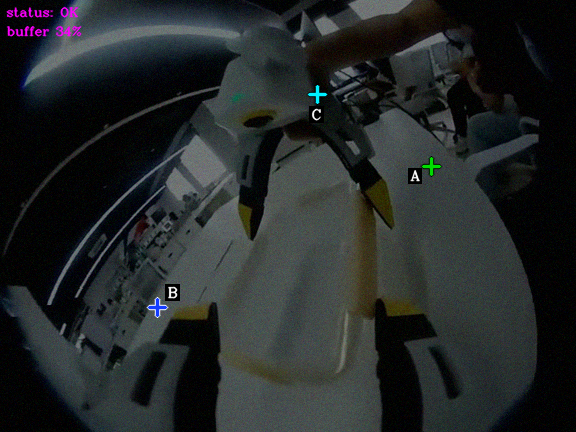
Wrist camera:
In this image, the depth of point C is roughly 13.1 cm.
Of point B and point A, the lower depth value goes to point A.
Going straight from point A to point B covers 98.6 cm.
